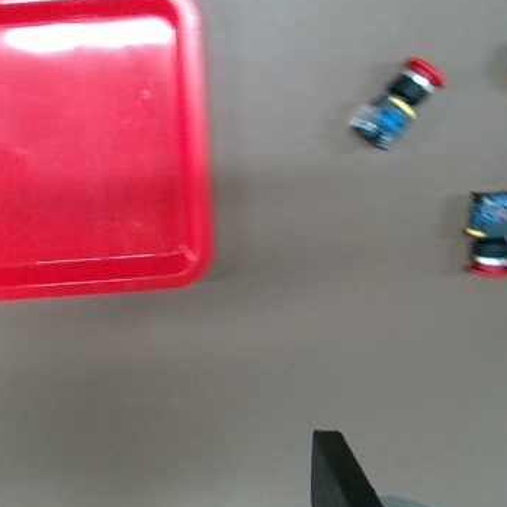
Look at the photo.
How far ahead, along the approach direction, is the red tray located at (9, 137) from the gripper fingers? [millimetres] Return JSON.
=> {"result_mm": 348}
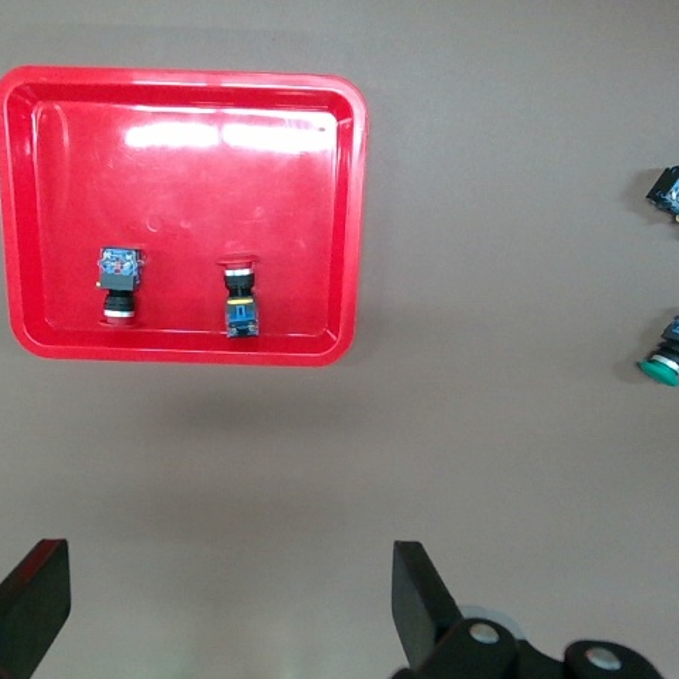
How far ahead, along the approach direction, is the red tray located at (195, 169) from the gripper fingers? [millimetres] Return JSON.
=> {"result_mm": 372}
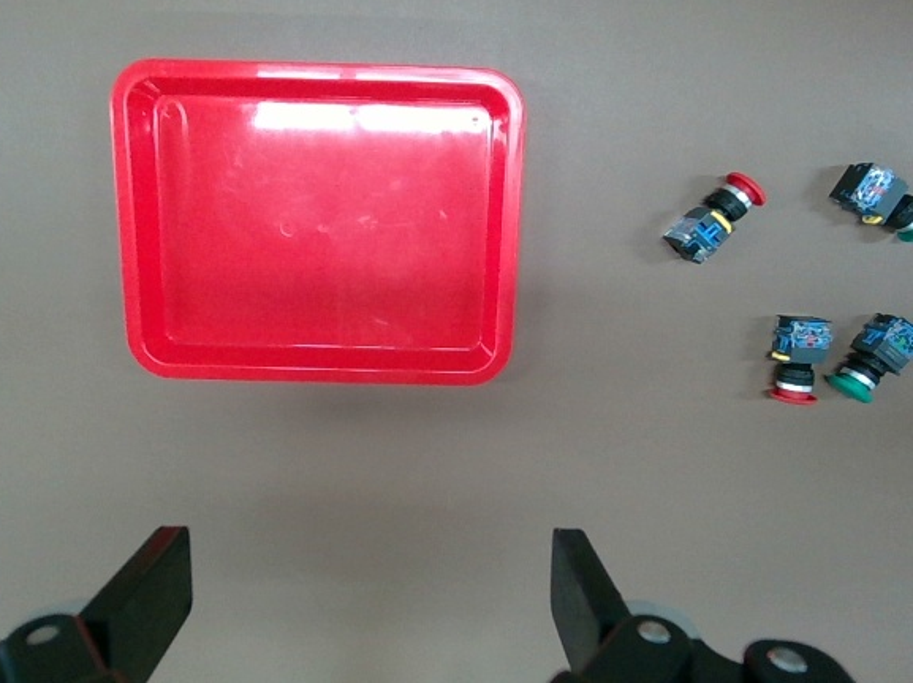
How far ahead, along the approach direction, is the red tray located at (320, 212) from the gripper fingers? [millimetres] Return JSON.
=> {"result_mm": 378}
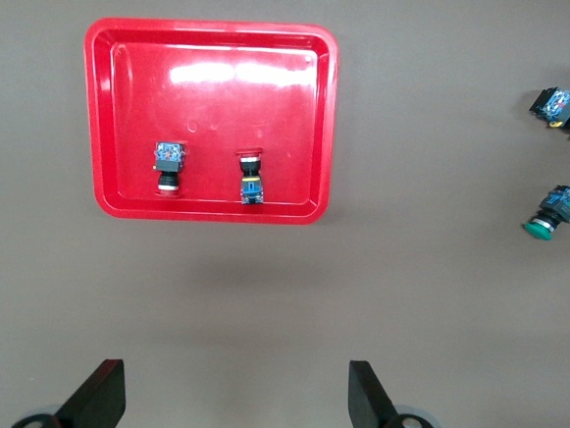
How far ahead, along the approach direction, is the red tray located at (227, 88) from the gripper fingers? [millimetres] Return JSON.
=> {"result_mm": 384}
